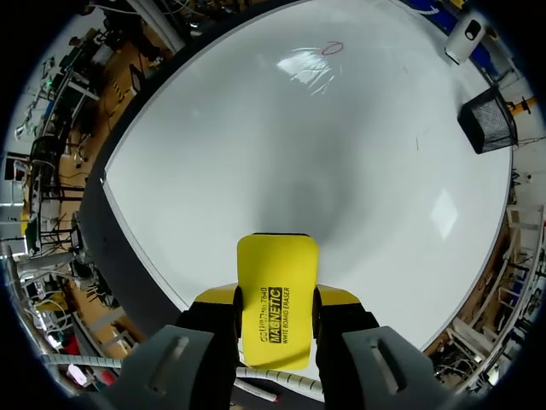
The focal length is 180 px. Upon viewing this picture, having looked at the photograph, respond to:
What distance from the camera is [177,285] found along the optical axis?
0.178m

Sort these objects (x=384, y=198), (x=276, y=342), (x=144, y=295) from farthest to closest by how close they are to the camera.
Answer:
(x=144, y=295) > (x=384, y=198) > (x=276, y=342)

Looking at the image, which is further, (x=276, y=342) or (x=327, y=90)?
(x=327, y=90)

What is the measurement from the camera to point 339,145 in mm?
162

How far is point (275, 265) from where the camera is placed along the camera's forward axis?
96 mm

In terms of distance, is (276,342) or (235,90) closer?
(276,342)

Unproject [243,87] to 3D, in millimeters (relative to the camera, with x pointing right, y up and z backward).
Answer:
(-39, 139, -170)

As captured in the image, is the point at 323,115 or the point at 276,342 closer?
the point at 276,342

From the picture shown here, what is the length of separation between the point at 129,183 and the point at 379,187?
0.308 metres

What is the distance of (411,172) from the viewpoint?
154 millimetres

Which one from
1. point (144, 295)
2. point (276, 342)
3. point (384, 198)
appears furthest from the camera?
point (144, 295)

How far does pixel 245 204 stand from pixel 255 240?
0.077 meters

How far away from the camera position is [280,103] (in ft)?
0.546

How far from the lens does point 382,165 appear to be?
15.8 cm

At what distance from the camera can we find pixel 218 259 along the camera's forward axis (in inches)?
6.80

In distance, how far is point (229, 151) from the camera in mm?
171

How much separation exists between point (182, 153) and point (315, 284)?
186mm

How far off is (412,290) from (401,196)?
4.57 inches

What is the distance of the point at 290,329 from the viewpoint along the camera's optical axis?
0.298 ft

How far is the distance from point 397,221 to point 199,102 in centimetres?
26.0

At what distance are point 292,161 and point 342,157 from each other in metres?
0.049

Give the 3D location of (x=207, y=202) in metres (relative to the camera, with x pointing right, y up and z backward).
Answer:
(-0.071, 0.007, -0.173)

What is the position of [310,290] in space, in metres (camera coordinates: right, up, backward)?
(0.019, -0.047, -0.094)
